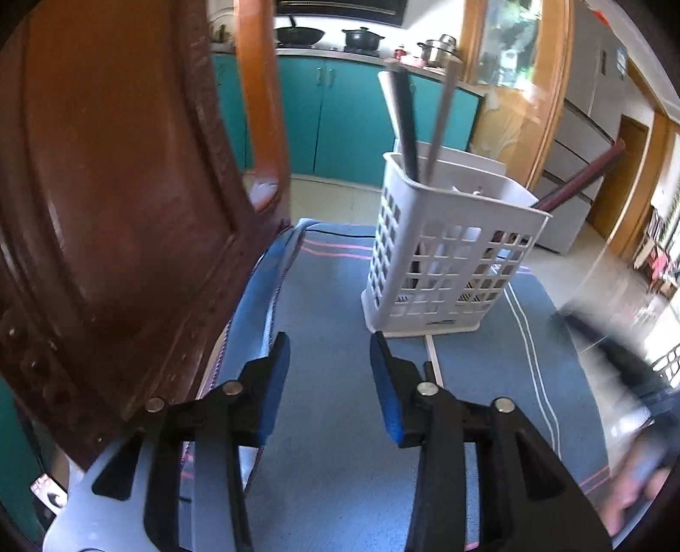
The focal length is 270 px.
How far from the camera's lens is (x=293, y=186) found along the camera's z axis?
1405mm

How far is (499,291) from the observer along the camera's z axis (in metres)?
0.23

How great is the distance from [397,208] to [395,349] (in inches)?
5.38

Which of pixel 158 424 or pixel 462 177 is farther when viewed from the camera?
pixel 462 177

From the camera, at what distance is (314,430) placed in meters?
0.18

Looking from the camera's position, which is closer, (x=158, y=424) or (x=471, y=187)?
(x=158, y=424)

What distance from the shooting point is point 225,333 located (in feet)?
0.71

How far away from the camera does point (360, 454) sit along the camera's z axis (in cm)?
16.8

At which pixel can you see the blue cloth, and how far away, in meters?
(331, 427), 0.182 meters

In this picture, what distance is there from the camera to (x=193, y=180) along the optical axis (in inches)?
4.80

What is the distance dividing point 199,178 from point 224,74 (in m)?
1.16

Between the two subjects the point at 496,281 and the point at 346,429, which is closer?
the point at 346,429

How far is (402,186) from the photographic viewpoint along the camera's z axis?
16.2 centimetres

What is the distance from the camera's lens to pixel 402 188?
0.16 metres

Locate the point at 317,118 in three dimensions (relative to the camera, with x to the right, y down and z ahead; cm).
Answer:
(-11.1, -84.4, 123.4)

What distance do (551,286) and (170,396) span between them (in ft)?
5.49

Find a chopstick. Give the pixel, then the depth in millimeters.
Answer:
(434, 358), 239 millimeters

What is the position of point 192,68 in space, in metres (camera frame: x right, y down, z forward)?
(-0.078, -0.113, 0.092)
